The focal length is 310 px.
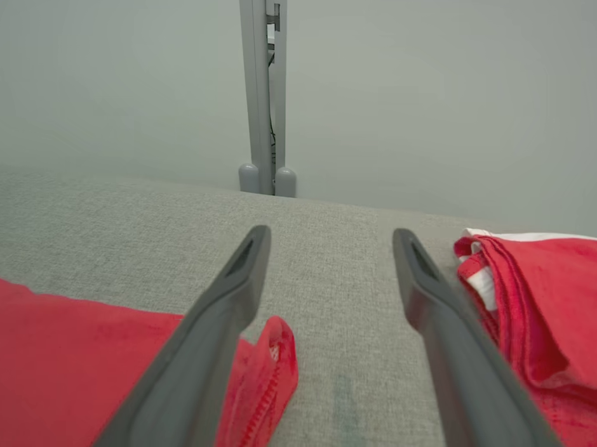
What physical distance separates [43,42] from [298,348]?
66.4cm

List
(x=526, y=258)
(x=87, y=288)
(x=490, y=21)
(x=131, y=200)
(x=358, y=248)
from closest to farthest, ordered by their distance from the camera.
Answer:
(x=526, y=258) → (x=87, y=288) → (x=358, y=248) → (x=131, y=200) → (x=490, y=21)

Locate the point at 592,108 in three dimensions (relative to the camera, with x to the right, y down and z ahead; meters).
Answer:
(0.457, -0.180, 0.418)

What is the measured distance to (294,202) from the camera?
317 mm

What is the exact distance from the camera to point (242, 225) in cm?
27.0

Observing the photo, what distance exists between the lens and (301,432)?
14.1 centimetres

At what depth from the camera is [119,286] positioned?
0.682ft

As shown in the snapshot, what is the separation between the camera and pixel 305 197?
0.62 metres

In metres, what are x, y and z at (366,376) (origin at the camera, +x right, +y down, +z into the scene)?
(0.036, 0.081, 0.162)

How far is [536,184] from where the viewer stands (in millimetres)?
507

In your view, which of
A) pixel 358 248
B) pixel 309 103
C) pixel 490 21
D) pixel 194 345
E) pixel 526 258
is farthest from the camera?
pixel 309 103

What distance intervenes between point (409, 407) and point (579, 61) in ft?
1.76

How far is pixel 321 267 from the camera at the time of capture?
227 mm

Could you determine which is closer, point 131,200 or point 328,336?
point 328,336

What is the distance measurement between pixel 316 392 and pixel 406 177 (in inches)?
18.67

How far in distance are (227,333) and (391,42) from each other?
1.588ft

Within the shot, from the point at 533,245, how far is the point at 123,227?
12.09 inches

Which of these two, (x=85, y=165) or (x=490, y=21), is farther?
(x=85, y=165)

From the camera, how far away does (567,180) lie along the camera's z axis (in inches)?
19.32

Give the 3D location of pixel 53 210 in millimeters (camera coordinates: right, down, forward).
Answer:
(-205, -11, 281)

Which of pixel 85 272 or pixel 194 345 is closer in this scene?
pixel 194 345

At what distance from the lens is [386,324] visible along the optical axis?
0.615 feet

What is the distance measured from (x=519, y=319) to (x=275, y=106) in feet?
1.58
